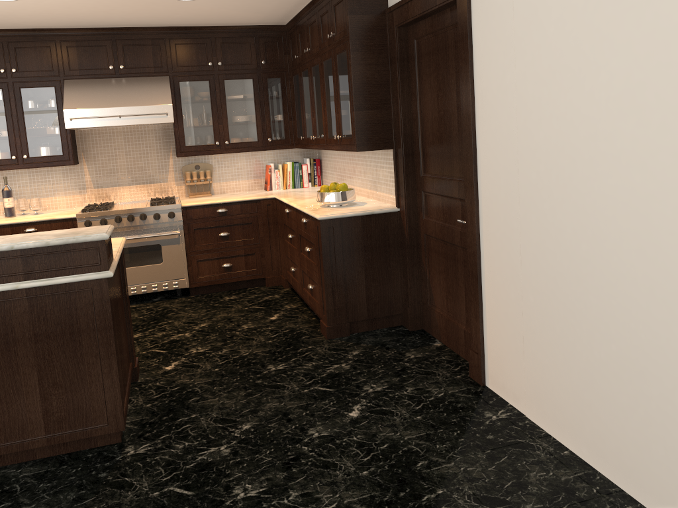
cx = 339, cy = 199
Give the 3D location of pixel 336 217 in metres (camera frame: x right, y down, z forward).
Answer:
(-0.02, 0.13, 4.17)

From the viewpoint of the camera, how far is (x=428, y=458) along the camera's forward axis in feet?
8.72

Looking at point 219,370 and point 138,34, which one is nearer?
point 219,370

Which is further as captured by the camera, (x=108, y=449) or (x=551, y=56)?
(x=108, y=449)

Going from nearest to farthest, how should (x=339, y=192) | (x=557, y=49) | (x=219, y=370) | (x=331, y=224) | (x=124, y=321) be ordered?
(x=557, y=49)
(x=124, y=321)
(x=219, y=370)
(x=331, y=224)
(x=339, y=192)

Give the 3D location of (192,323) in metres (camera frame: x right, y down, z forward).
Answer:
(-1.21, 1.03, 4.83)

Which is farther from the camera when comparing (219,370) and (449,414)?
(219,370)

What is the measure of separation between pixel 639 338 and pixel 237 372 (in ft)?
8.06

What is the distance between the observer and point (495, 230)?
3.08m

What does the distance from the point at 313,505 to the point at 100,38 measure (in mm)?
4629

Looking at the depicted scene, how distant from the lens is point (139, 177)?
5948mm

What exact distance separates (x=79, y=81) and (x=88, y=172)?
36.0 inches

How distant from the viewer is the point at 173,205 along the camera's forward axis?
5.41 meters

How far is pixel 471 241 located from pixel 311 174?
3176mm

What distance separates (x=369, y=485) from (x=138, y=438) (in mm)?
1277

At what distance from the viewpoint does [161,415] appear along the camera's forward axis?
10.6ft

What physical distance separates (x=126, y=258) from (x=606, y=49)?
4.52 metres

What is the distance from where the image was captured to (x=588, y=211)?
2.38 m

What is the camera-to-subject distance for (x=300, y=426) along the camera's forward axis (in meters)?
3.02

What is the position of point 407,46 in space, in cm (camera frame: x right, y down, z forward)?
(48, -106, 408)

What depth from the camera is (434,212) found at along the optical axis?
157 inches

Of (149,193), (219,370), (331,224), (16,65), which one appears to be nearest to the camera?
(219,370)

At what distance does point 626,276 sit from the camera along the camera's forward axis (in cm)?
221
